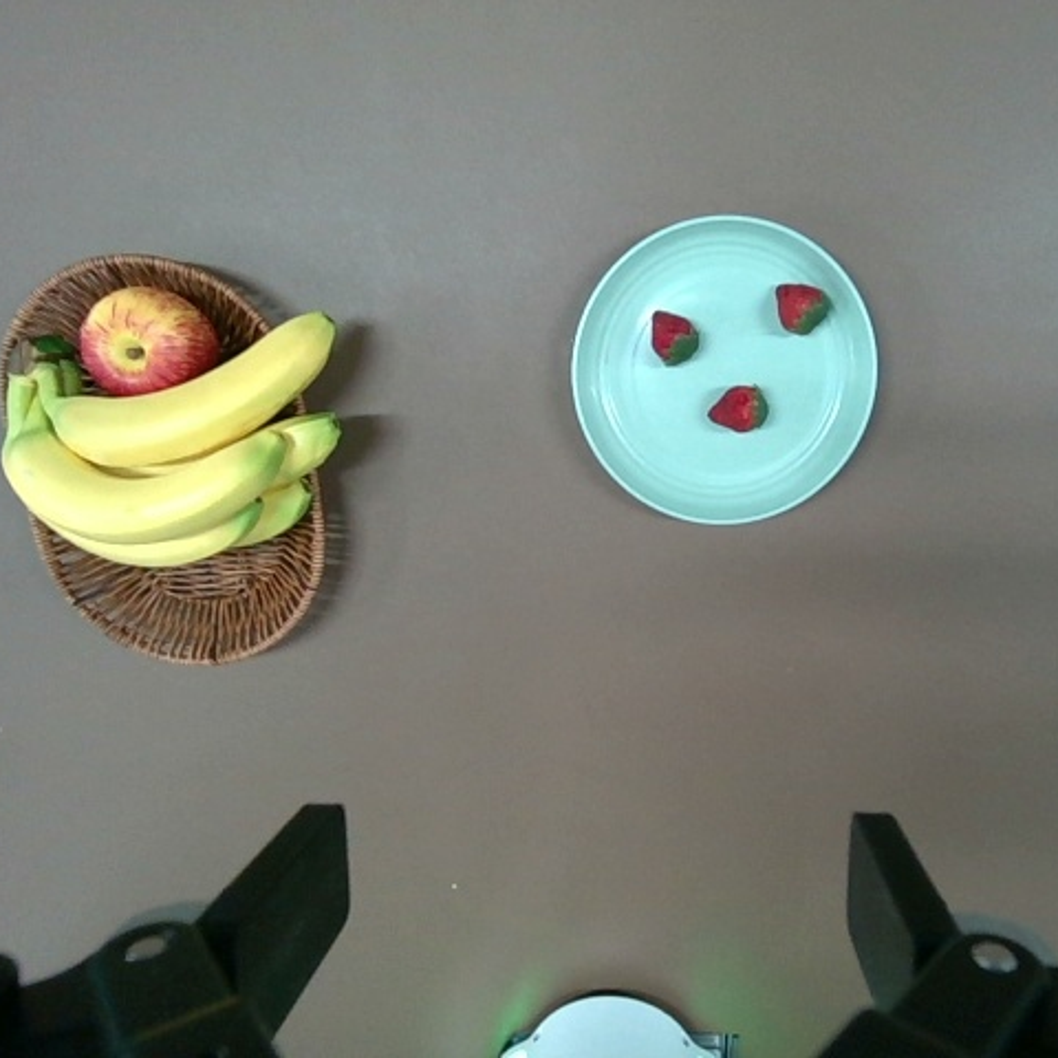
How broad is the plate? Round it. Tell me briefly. Around 0.20 metres, I'd say.
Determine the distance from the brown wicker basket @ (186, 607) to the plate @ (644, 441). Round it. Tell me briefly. Somewhere around 0.36 metres.
